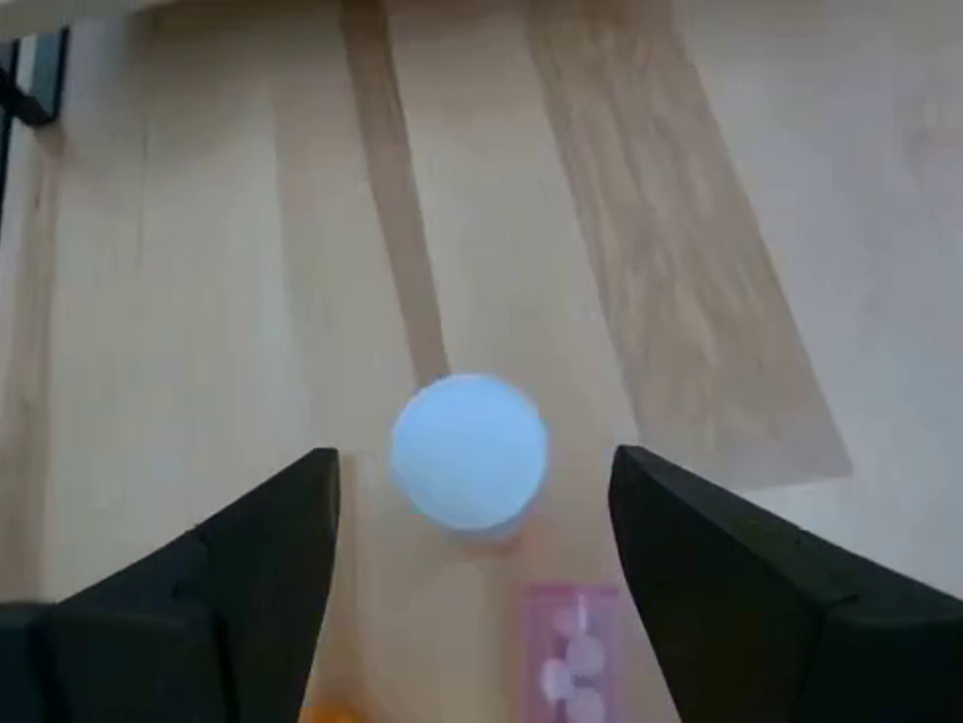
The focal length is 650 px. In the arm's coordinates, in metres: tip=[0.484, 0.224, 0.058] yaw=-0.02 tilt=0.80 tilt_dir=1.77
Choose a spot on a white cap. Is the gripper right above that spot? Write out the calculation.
White cap: pixel (468, 452)
Spot straight below the gripper: (481, 477)
Offset right in the image ≈ -0.001 m
Offset up in the image ≈ 0.003 m
Image right, in the arm's axes = (cos(yaw), sin(yaw)) = (cos(-0.02), sin(-0.02)) = (1.000, -0.020)
Image up, in the arm's axes = (-sin(yaw), cos(yaw)) = (0.020, 1.000)
Move = offset right * image right + offset up * image up = -0.001 * (1.000, -0.020) + 0.003 * (0.020, 1.000) = (-0.001, 0.003) m
Goal = tip + move = (0.484, 0.224) + (-0.001, 0.003) = (0.483, 0.227) m
Length of the move = sqrt((-0.001)^2 + 0.003^2) = 0.003 m
Lined up (within 0.02 m)? 0.003 < 0.02, so yes
